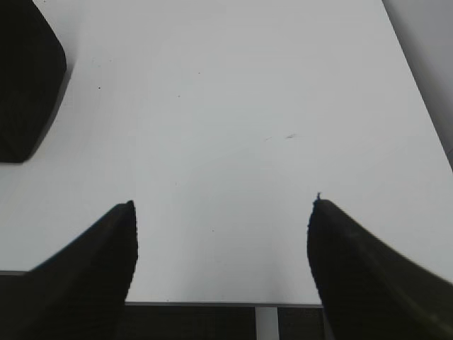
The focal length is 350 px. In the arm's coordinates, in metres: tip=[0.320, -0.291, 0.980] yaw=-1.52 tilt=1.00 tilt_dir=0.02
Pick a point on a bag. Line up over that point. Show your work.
Bag: at (25, 85)
Where the gripper would land: (212, 321)
Offset right in the image ~ -0.190 m
Offset up in the image ~ 0.214 m
Image right, in the arm's axes = (cos(yaw), sin(yaw)) = (cos(-1.52), sin(-1.52)) = (0.051, -0.999)
Image up, in the arm's axes = (-sin(yaw), cos(yaw)) = (0.999, 0.051)
Move = offset right * image right + offset up * image up = -0.190 * (0.051, -0.999) + 0.214 * (0.999, 0.051) = (0.204, 0.201) m
Target = tip + move = (0.320, -0.291) + (0.204, 0.201) = (0.524, -0.090) m
Distance to move = sqrt(0.204**2 + 0.201**2) = 0.286 m
Lined up already (within 0.02 m)? 0.286 >= 0.02, so no
